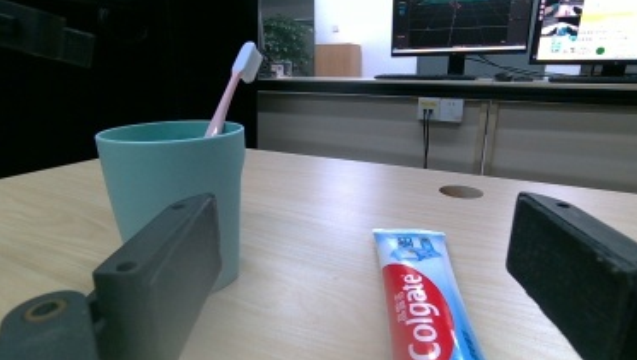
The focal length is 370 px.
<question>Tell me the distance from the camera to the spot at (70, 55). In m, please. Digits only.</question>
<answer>0.265</answer>
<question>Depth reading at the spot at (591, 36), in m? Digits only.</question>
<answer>1.356</answer>
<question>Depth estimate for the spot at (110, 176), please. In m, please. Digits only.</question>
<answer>0.212</answer>
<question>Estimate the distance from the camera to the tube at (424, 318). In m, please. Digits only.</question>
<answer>0.157</answer>
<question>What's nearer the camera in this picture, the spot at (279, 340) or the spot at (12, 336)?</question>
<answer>spot at (12, 336)</answer>
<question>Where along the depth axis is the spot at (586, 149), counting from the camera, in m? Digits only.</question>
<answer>1.222</answer>
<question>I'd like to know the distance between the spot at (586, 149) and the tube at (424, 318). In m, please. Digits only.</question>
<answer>1.384</answer>
